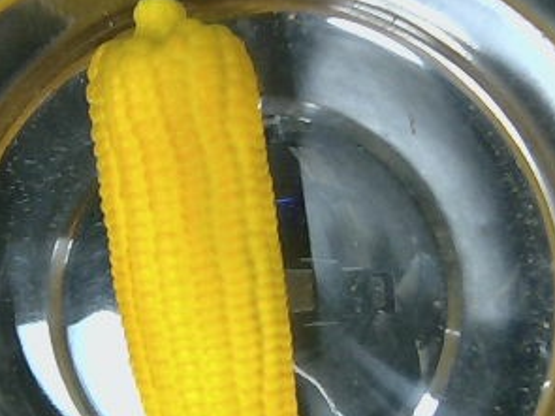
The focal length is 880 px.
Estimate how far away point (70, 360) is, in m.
0.288
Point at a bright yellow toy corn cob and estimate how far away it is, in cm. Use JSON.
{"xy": [175, 100], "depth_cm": 22.8}
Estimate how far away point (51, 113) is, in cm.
26.3
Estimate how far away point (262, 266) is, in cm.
23.6
